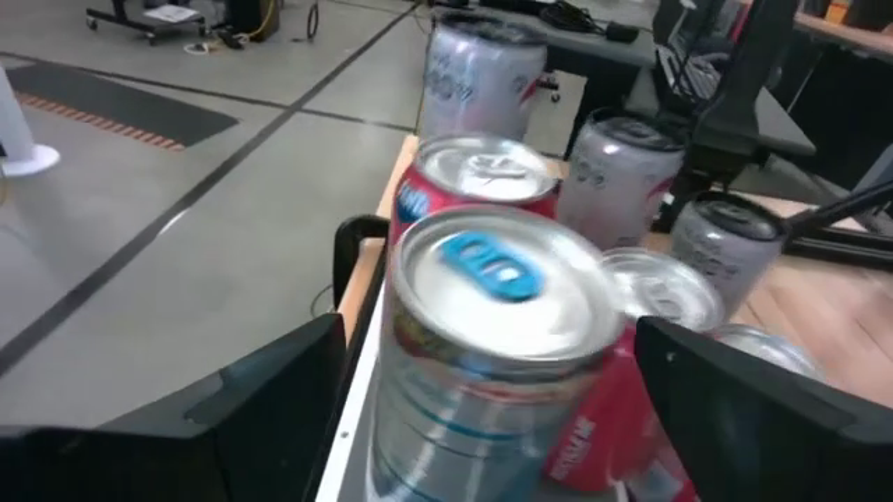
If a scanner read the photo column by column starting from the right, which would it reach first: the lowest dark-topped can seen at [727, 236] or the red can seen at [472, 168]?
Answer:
the lowest dark-topped can
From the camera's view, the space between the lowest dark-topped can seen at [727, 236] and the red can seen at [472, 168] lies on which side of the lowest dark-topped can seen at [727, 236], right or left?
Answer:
left
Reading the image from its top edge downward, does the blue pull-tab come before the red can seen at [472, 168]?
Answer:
no
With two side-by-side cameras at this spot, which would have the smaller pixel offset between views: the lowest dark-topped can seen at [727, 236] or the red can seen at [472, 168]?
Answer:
the lowest dark-topped can
